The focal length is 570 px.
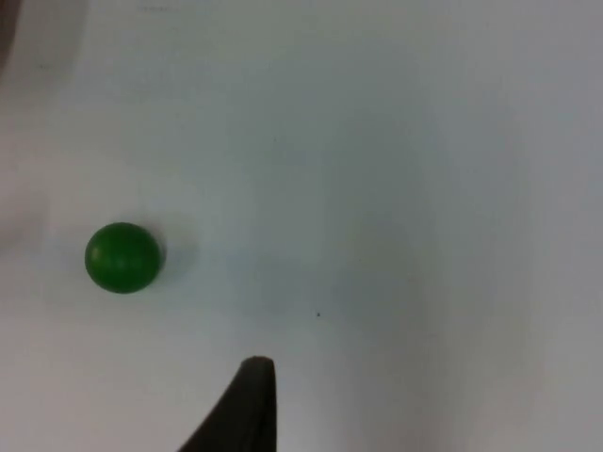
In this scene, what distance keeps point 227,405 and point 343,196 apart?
305 millimetres

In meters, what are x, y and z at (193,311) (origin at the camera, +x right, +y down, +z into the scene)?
(-0.069, 0.045, 0.371)

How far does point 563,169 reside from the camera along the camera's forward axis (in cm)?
38.7

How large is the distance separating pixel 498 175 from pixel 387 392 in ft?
0.532

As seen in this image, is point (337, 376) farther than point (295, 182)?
No

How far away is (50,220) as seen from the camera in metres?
0.390

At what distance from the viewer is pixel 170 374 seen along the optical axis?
1.187ft

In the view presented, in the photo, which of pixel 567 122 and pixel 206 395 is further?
pixel 567 122

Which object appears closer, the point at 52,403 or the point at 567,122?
the point at 52,403

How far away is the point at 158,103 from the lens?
0.410 meters

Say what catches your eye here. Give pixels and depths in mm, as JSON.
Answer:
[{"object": "ball", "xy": [121, 258], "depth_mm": 345}]

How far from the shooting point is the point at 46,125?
1.338ft

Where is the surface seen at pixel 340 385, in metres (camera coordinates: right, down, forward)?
(0.025, 0.089, 0.356)

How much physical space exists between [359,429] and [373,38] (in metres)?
0.271

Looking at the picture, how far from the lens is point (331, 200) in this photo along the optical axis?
0.387m

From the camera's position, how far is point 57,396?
36.1 cm

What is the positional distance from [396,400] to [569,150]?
0.671ft

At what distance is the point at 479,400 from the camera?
1.154ft
